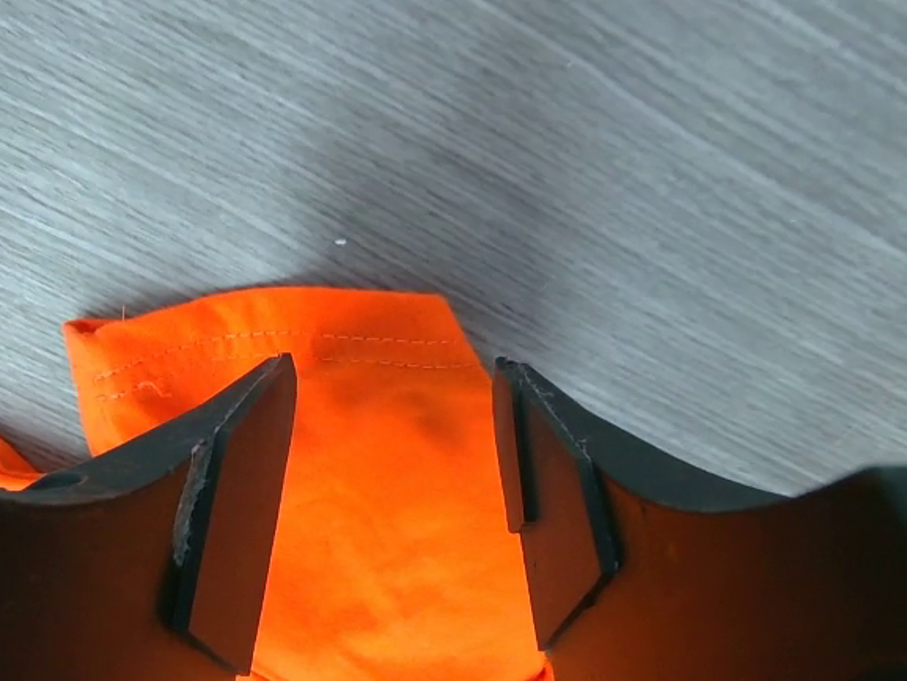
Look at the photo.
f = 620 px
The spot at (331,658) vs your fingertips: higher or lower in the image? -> The spot at (331,658) is lower in the image.
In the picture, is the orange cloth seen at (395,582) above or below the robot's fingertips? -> In the picture, the orange cloth seen at (395,582) is below the robot's fingertips.
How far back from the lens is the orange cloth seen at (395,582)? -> 172mm or so.
